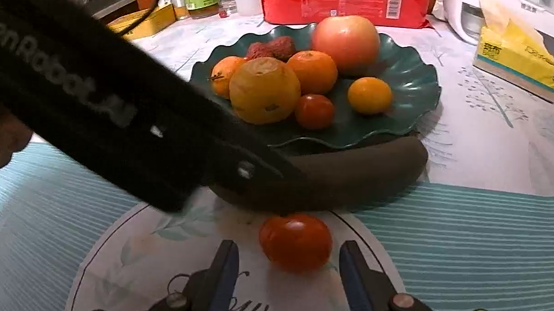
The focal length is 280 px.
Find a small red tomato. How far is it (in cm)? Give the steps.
Position in the image: (296, 242)
Opposite edges: (262, 248), (331, 239)
Apparent size = sqrt((331 - 262)^2 + (248 - 239)^2) = 70 px
Actual size: about 3.3 cm
Depth = focal length * actual size / apparent size = 280 * 3.3 / 70 = 13.2 cm
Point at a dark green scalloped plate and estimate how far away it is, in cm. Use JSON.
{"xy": [412, 80], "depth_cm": 24.0}
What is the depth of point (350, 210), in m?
0.164
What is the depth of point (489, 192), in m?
0.162
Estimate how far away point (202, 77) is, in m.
0.255
